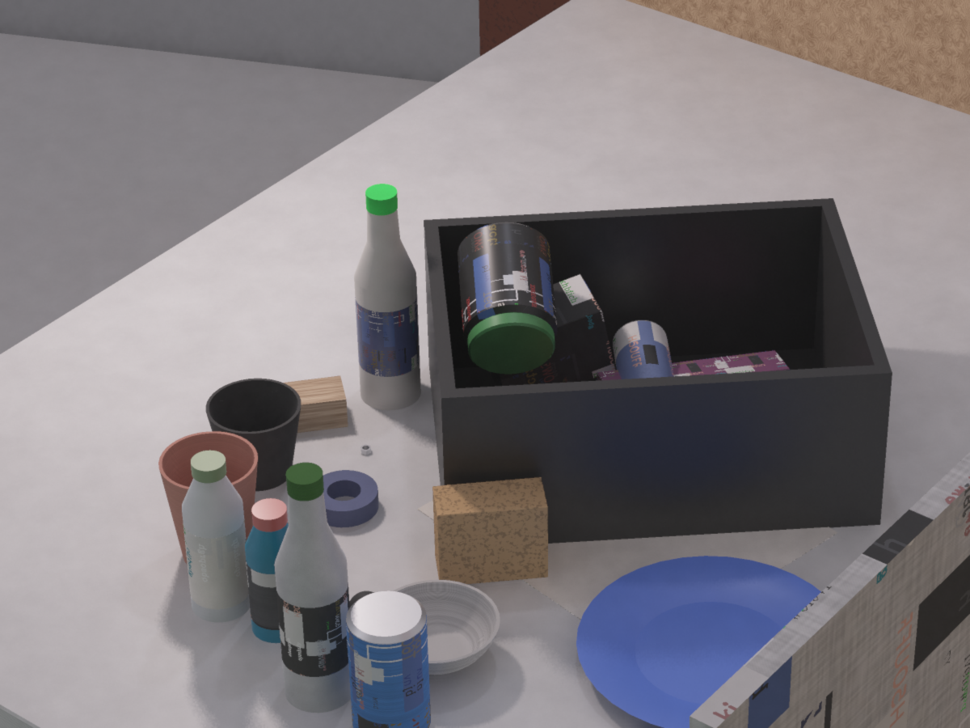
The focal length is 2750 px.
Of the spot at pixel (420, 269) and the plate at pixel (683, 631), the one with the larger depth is the spot at pixel (420, 269).
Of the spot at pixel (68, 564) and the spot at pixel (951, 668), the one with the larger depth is the spot at pixel (68, 564).
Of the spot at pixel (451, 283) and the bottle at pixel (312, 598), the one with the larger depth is the spot at pixel (451, 283).
